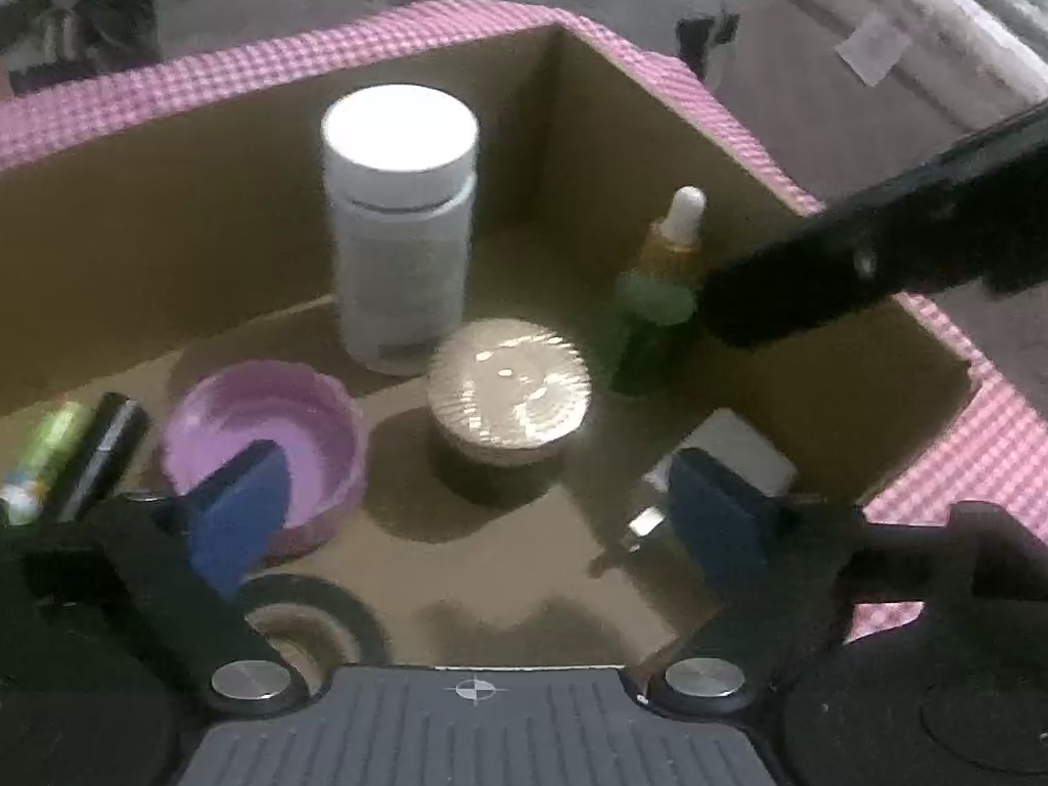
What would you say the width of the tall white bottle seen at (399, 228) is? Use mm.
around 50mm
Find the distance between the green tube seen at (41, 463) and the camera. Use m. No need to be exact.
around 0.24m
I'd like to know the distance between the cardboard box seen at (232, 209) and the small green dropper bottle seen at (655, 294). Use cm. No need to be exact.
around 16cm
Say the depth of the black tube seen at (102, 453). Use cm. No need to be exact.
around 25cm
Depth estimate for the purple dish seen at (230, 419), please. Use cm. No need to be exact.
around 27cm
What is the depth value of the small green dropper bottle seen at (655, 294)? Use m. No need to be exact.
around 0.27m
